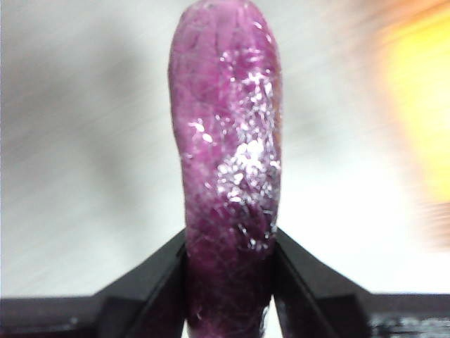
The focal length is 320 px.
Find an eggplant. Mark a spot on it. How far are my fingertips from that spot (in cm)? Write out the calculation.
Where the fingertips would meet: pixel (230, 234), depth ≈ 13.3 cm
Eggplant: pixel (226, 162), depth ≈ 8.4 cm
Forward = object depth - fingertip depth = 8.4 - 13.3 = -4.9 cm
Right of the fingertips ≈ -0.1 cm
Down from the fingertips ≈ -2.9 cm
Total distance = √(forward² + right² + down²) = √((-4.9)² + (-0.1)² + (-2.9)²) = 5.7 cm
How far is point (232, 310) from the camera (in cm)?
9.8
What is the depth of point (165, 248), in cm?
10.6
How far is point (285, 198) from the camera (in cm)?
30.9
